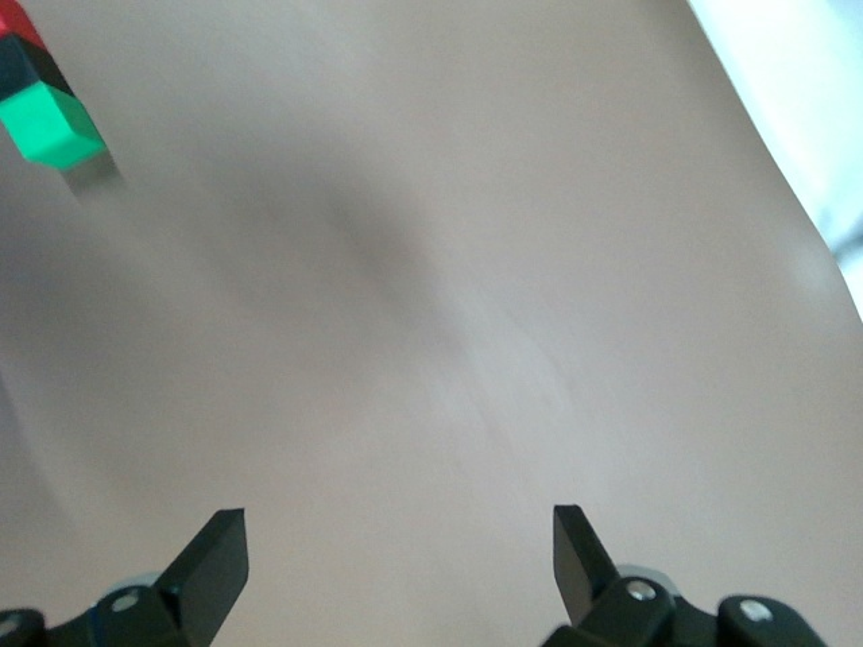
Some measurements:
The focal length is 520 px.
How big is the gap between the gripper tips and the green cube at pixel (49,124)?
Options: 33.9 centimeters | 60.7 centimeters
33.9 centimeters
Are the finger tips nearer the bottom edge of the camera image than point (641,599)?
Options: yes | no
no
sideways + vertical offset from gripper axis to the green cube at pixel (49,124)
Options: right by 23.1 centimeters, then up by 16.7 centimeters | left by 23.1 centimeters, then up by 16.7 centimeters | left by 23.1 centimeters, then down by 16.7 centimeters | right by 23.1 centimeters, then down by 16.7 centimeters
left by 23.1 centimeters, then up by 16.7 centimeters
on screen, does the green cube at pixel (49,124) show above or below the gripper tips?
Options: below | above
above
